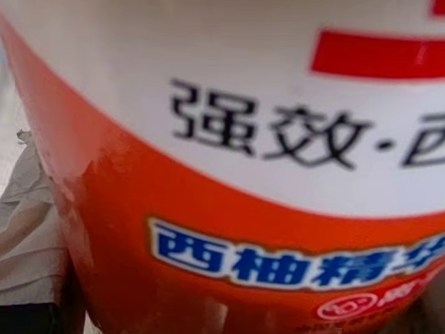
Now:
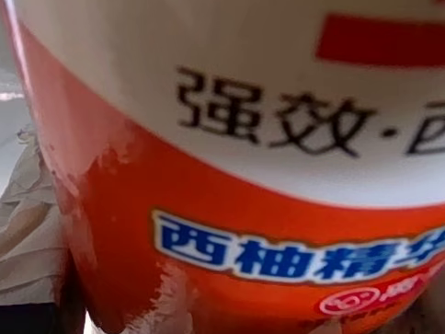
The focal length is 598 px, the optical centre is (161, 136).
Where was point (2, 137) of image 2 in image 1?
out of view
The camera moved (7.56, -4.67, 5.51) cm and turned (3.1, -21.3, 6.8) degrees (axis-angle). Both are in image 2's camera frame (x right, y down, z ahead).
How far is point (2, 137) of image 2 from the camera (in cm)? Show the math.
Match in image 1: out of view, so can't triangulate
Estimated depth ≈ 38.1 cm
